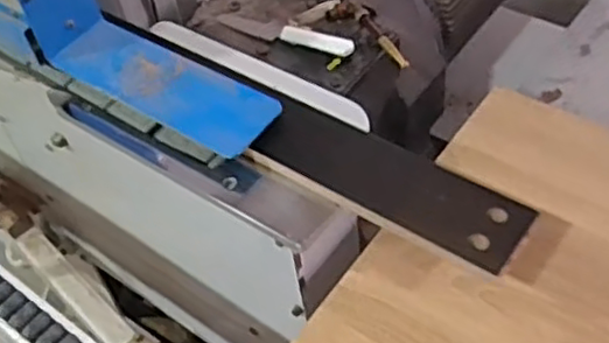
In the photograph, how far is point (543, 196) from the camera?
2.631 ft

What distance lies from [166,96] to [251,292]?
28.2 centimetres

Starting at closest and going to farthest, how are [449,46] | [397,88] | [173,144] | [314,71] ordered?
[173,144] < [314,71] < [397,88] < [449,46]

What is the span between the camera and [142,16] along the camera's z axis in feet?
3.352

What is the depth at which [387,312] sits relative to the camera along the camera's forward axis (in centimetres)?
71.8

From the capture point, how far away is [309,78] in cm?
80.9

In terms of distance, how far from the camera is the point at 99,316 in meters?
1.026

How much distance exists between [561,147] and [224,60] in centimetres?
38.0

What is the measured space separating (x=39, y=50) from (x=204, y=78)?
17.6 cm

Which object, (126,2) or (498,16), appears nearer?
(126,2)

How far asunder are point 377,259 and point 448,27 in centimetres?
38.4

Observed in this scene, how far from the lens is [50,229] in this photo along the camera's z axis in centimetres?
120.3

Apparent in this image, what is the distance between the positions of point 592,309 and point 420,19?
0.400m

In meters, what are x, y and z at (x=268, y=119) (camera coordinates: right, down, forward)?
(-0.034, -0.049, 0.716)

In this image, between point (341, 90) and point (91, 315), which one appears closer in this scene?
point (341, 90)

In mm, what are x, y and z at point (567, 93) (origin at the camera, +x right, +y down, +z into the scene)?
(309, -91, 897)

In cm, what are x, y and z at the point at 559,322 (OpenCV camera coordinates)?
(23.3, 13.8, 69.5)

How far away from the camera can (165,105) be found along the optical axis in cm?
73.8

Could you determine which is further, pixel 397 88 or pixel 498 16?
pixel 498 16

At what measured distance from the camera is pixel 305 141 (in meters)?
0.706

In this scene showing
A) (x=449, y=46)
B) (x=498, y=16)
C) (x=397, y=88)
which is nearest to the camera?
(x=397, y=88)

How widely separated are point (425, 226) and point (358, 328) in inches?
5.19

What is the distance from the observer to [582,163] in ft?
2.690
